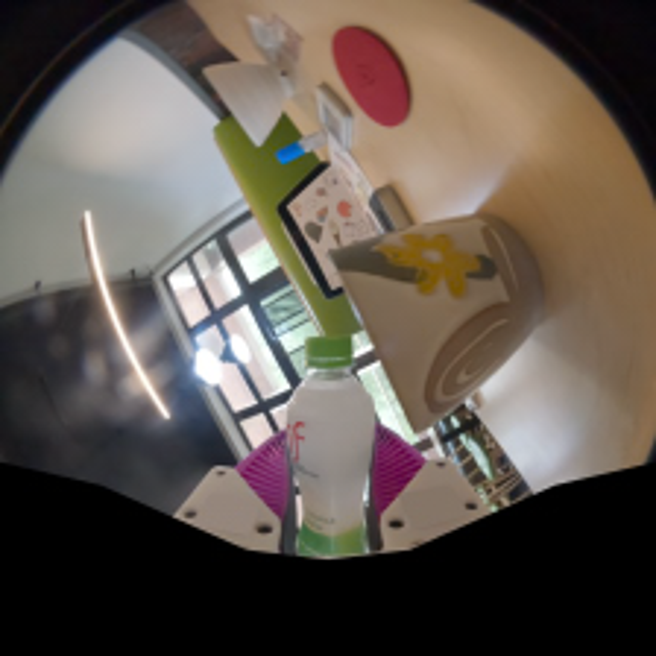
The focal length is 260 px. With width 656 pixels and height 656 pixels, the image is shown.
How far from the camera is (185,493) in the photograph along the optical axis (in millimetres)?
2307

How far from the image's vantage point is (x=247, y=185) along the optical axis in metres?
1.01

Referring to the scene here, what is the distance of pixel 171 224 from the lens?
221.6 centimetres

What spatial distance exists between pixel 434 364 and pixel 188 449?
3659mm

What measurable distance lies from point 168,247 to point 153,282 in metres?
0.76

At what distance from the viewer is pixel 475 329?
0.10 metres

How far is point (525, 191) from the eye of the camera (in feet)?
0.33

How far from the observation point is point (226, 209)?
2.77 metres

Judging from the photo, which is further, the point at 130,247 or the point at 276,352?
the point at 276,352

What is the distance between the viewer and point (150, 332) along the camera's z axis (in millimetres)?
2901

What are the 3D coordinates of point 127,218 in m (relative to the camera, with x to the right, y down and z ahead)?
(-1.760, -0.951, 1.543)

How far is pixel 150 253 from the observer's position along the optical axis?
2462 mm

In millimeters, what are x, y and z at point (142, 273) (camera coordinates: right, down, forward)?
(-2563, -728, 2775)

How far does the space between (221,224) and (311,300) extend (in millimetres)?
2498

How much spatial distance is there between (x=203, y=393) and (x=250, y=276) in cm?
176.3

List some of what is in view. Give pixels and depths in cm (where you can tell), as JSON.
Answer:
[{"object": "thin bright light strip", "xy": [124, 341], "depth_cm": 91.2}, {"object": "clear bottle", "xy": [329, 440]}, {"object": "lime-green panel", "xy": [273, 183], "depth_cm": 100.2}, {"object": "round red disc", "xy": [370, 62]}]

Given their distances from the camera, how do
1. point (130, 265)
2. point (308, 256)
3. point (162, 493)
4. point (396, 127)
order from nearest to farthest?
1. point (396, 127)
2. point (308, 256)
3. point (162, 493)
4. point (130, 265)

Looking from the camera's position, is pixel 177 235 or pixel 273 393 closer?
pixel 177 235
